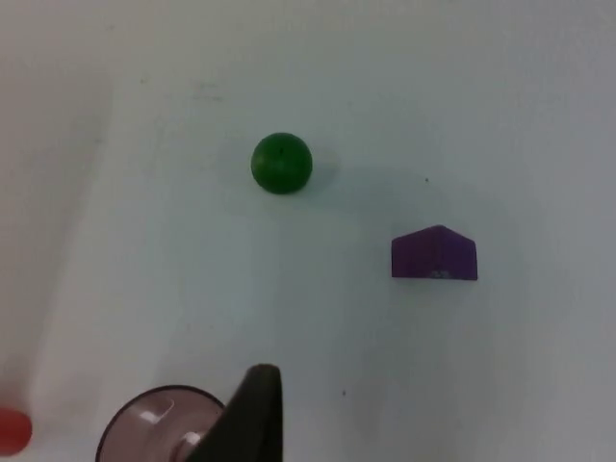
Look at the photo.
1. How far does the green ball located at column 281, row 162 lie from the point of view of this shot?
410 mm
2. How much extra distance from the camera does the point at column 111, row 115 have compared with the point at column 201, row 379?
82 mm
3. Depth of the purple triangular block located at column 434, row 254 from the viewer?
386 mm
